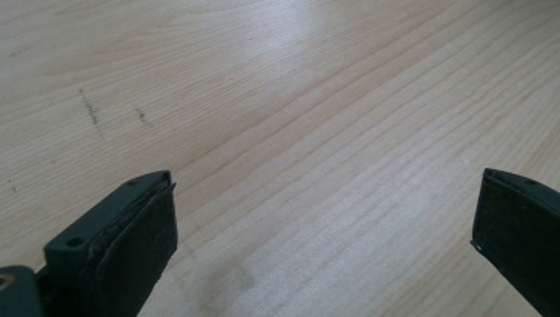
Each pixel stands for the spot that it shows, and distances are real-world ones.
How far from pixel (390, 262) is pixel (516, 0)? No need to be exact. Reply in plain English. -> About 21 cm, straight-line.
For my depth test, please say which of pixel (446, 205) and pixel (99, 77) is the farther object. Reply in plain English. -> Pixel (99, 77) is the farther one.
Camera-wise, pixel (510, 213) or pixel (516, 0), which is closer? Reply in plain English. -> Pixel (510, 213), I think.
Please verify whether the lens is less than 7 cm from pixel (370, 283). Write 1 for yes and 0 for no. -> 0
